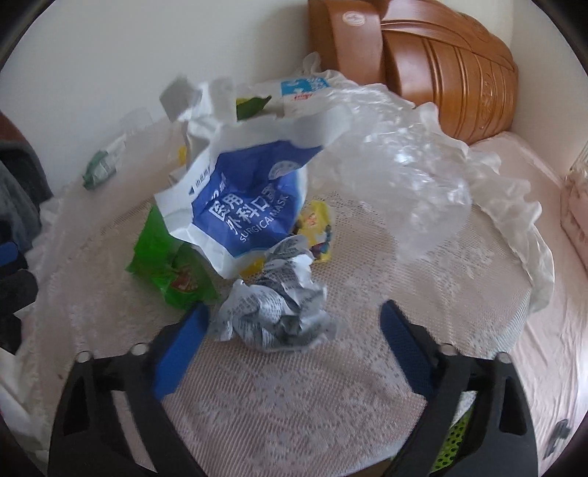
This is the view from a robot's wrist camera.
Input: What's the 3D distance the spot at [400, 264] to the spot at [334, 198]? Answer in a sentence.
Output: I'd say 80 mm.
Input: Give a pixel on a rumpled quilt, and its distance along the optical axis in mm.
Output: I can't find the rumpled quilt in this picture.
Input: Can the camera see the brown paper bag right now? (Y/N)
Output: N.
Input: Estimate the real-world distance between the spot at [451, 342] and the spot at [283, 368]. Tell me briefly.
Output: About 116 mm, straight-line.
Input: Which one is more distant from the lens: the green wrapper near [169, 264] or the spot at [241, 116]? Answer in a sentence.
Output: The spot at [241, 116] is the farther one.
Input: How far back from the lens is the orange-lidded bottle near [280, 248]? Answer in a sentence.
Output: This photo doesn't show any orange-lidded bottle.
